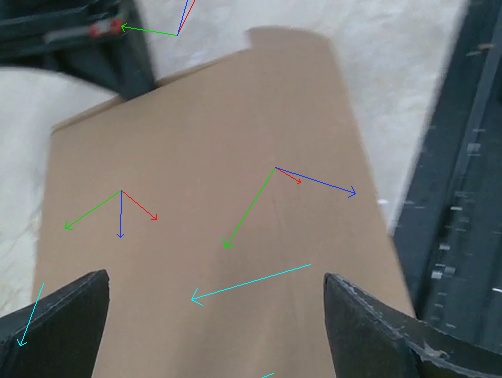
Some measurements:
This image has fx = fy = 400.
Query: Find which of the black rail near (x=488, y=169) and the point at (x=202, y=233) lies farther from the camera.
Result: The black rail near (x=488, y=169) is the farther one.
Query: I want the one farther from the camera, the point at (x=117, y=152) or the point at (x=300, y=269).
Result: My answer is the point at (x=117, y=152).
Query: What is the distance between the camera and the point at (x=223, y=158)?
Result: Roughly 27.4cm from the viewpoint.
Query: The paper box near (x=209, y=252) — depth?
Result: Close to 25.4cm.
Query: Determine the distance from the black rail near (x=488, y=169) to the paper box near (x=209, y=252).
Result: About 24.3cm apart.
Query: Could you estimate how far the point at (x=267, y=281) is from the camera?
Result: It's roughly 23.5cm from the lens.
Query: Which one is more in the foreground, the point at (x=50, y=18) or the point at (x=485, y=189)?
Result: Going with the point at (x=50, y=18).
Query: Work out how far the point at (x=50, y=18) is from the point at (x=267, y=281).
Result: roughly 20.4cm
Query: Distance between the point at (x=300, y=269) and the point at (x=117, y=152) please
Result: Somewhere around 16.8cm.
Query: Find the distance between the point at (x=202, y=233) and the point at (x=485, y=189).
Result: Straight line: 23.6cm.
